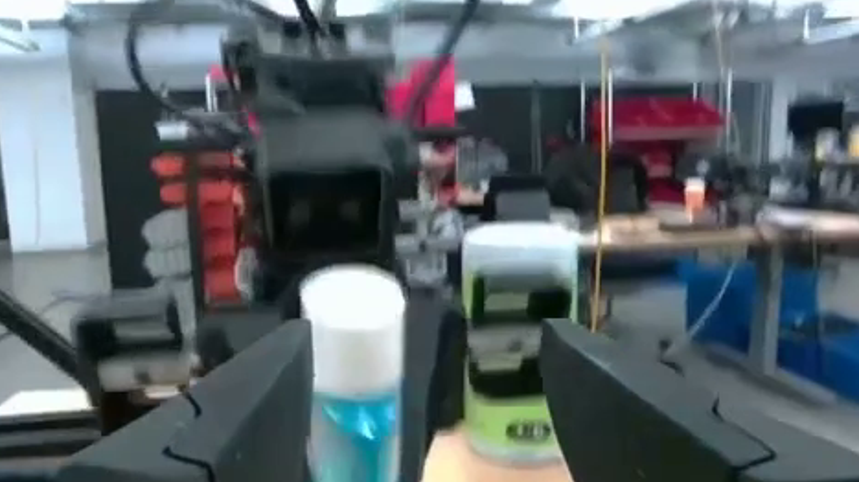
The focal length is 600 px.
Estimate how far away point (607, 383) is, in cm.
8.1
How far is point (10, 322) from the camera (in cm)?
57.4
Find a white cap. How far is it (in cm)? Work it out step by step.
Position in the image: (352, 295)
Opposite edges: (353, 265), (353, 396)
Size in the image = 396 - 265 = 131 px
Physical size ~ 3.1 cm
Depth = focal length * physical size / size in the image = 600 * 3.1 / 131 = 14.2 cm
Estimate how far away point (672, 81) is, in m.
4.991
